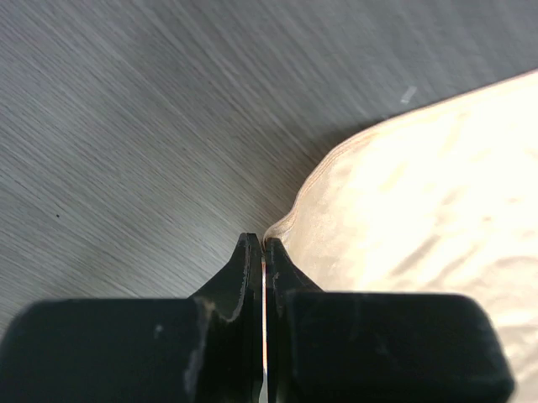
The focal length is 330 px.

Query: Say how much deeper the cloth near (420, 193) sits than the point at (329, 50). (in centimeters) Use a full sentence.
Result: The additional distance from the camera to the cloth near (420, 193), beyond the point at (329, 50), is 4.0 cm.
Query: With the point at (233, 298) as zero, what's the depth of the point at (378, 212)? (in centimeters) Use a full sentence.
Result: Along the optical axis, the point at (378, 212) is offset behind the point at (233, 298) by 13.8 cm.
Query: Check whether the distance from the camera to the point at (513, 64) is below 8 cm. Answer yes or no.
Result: No.
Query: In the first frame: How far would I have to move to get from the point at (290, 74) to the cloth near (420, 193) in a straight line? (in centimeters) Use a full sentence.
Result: The 3D distance between the point at (290, 74) and the cloth near (420, 193) comes to 11.5 cm.
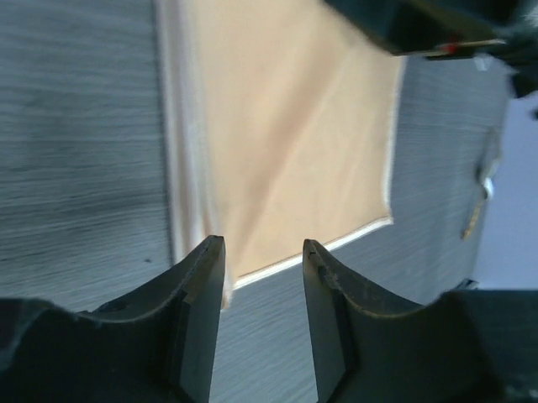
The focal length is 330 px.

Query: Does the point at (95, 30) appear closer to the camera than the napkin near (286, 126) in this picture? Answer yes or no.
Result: Yes.
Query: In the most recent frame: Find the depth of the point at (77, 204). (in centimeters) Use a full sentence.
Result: The distance between the camera and the point at (77, 204) comes out to 14.5 cm.
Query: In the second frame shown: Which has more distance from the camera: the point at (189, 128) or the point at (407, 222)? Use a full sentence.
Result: Comparing how far the point at (407, 222) and the point at (189, 128) are from the camera, the farther is the point at (407, 222).
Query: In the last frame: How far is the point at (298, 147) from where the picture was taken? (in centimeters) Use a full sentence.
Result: The point at (298, 147) is at a depth of 23.7 cm.
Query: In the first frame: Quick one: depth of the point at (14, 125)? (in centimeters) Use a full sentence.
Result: From where the picture was taken, the point at (14, 125) is about 17.0 cm away.
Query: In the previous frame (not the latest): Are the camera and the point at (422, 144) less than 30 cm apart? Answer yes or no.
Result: Yes.
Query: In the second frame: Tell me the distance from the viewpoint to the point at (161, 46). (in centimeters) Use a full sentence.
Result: The range from the camera to the point at (161, 46) is 15.7 cm.
